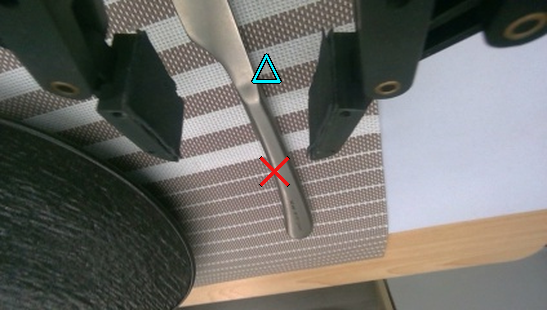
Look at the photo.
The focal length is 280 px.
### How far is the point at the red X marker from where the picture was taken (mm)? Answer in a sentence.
Along the camera's viewing axis, the point at the red X marker is 157 millimeters out.

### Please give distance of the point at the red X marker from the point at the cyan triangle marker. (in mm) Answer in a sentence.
The straight-line distance between the point at the red X marker and the point at the cyan triangle marker is 57 millimeters.

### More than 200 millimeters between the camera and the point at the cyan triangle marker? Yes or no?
no

